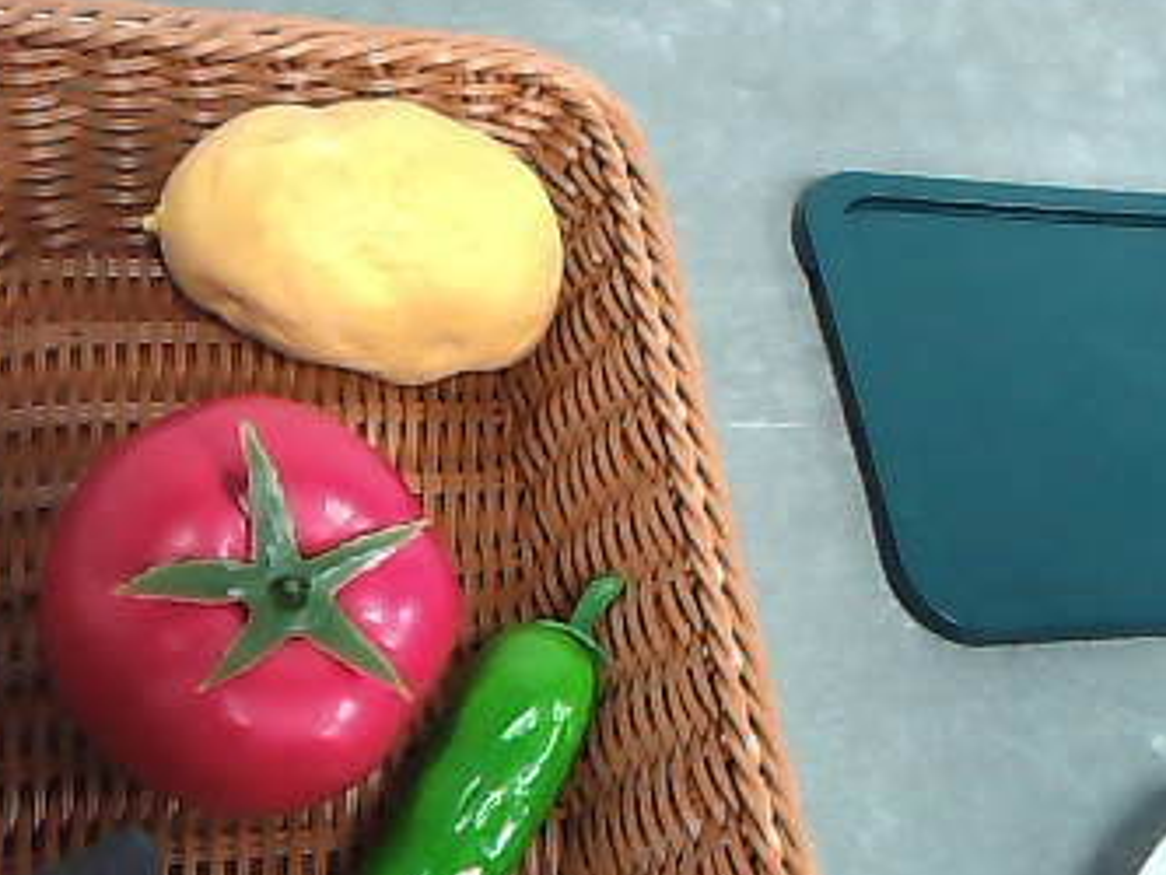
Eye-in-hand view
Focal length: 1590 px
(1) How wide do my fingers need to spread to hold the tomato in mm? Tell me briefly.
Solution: Approximately 78 mm.
